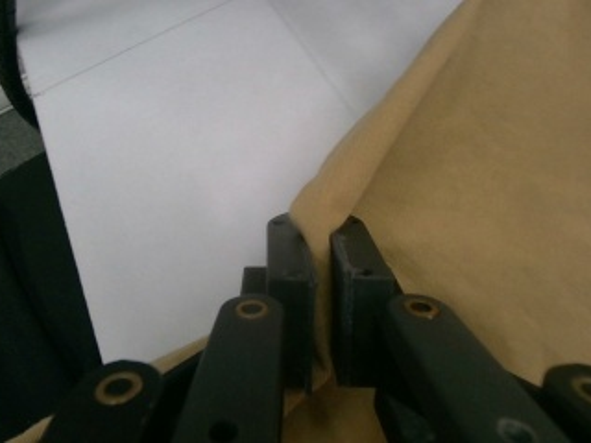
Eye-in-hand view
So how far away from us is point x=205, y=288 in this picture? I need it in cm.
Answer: ~12.6 cm.
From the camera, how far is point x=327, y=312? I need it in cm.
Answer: ~8.8 cm.
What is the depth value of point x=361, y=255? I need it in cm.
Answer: ~8.4 cm.
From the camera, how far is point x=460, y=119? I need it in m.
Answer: ~0.122 m.
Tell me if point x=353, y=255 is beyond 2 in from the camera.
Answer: Yes.
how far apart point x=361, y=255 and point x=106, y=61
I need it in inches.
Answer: ~5.7 in.
